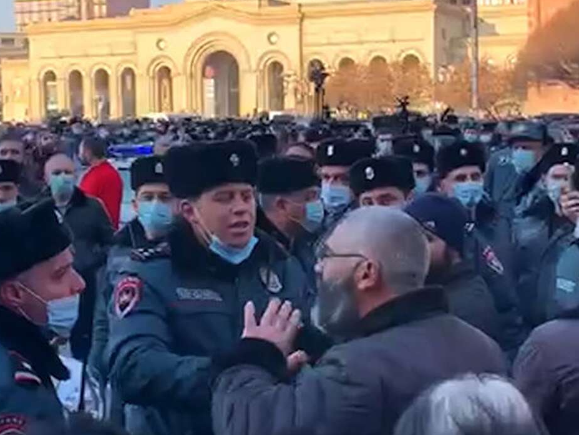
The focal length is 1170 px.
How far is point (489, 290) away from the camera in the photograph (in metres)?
5.07

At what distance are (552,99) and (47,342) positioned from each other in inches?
2166

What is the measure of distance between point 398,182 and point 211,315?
2.59 metres

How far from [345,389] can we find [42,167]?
9.68 meters

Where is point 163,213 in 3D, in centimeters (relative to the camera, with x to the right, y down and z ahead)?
(-67, -2, 621)

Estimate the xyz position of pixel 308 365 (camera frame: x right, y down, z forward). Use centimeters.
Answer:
(5, 39, 305)

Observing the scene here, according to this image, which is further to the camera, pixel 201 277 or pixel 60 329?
pixel 60 329

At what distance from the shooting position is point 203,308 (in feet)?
12.0

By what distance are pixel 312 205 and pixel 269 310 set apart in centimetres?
359

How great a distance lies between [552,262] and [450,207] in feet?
2.19

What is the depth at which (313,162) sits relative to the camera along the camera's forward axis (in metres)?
6.86

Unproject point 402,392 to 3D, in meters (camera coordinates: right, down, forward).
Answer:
(0.26, 0.41, 2.71)

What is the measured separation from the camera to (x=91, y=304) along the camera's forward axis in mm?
6868

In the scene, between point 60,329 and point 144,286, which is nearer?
point 144,286

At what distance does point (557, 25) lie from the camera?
46.1 meters

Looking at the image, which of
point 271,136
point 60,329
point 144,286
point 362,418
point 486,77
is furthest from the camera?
point 486,77

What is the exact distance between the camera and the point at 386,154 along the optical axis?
7281mm

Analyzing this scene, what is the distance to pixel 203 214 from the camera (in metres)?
3.91

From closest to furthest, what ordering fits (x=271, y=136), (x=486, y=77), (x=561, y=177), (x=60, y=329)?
(x=60, y=329), (x=561, y=177), (x=271, y=136), (x=486, y=77)

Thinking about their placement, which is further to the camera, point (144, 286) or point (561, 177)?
point (561, 177)

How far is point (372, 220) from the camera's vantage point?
290 centimetres

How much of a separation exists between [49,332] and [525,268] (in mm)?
3085

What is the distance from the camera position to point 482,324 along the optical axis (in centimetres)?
452
